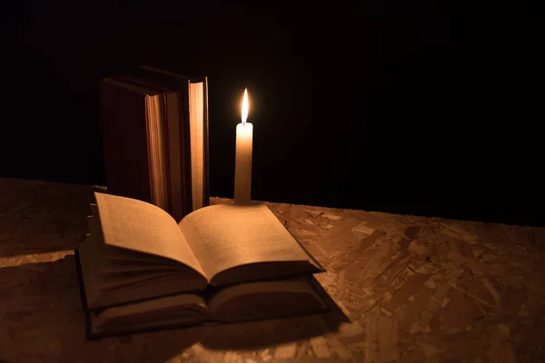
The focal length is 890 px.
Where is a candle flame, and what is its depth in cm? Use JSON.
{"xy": [245, 106], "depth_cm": 109.3}
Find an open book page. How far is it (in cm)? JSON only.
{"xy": [238, 237], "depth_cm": 101.0}
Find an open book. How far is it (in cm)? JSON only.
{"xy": [211, 306], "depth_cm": 95.6}
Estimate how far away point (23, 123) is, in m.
1.344
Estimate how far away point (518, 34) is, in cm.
114.0
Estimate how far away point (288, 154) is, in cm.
128.1
